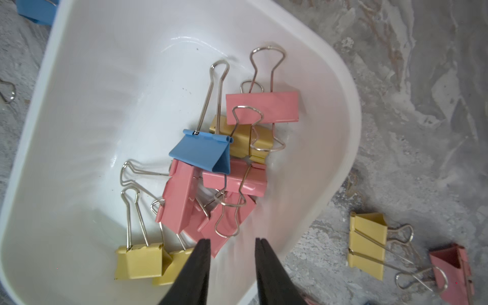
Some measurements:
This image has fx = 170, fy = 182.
- If the camera pans right, will the yellow clip at (139, 258) drift toward the middle of the frame?
- no
- Starting from the centre of the picture, which direction leads toward the yellow clip at (139, 258), right or left?
- left
